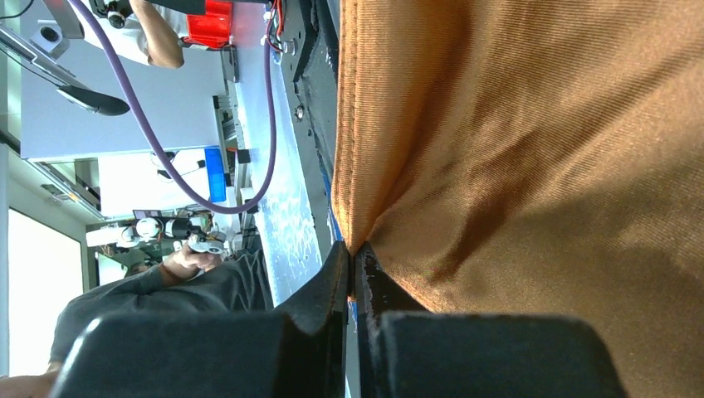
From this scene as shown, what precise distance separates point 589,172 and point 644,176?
13 millimetres

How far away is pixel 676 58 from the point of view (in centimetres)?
7.5

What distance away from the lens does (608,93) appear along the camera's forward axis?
0.088 meters

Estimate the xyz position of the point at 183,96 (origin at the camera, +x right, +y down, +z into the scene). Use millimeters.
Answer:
(-1022, -636, 2127)

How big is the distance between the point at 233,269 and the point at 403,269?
3.175 feet

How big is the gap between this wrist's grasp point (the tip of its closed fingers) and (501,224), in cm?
5.8

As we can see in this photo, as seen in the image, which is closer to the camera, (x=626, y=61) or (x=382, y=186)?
(x=626, y=61)

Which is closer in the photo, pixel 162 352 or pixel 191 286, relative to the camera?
pixel 162 352

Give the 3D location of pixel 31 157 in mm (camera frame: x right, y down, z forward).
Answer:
(-1676, -235, 1840)

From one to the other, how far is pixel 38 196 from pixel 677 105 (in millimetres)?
4809

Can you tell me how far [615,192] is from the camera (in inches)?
3.57

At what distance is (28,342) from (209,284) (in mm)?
3387

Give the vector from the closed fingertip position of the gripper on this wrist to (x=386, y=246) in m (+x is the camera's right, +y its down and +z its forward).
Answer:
(0.014, 0.001, 0.006)

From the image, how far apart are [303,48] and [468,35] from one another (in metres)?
0.190

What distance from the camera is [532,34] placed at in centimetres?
10.2

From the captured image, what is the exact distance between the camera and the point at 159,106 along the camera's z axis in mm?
2076

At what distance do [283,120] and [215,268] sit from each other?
764mm

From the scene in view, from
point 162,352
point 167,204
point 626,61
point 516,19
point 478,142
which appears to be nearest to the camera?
point 162,352

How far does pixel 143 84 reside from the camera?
2.056 m

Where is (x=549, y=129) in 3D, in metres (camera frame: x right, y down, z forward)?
(0.057, -0.022, 0.105)

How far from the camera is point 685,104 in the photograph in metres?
0.074

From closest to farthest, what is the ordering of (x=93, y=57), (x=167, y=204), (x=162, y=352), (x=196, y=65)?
1. (x=162, y=352)
2. (x=93, y=57)
3. (x=196, y=65)
4. (x=167, y=204)

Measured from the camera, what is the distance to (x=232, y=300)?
3.201 feet

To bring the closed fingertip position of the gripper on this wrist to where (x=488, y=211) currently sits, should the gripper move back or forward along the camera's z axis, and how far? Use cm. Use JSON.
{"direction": "back", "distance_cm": 1.9}

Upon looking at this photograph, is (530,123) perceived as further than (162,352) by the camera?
Yes

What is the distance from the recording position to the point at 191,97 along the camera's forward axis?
2.142m

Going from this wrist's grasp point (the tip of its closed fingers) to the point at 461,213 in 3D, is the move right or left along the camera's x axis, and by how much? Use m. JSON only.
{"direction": "right", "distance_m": 0.042}
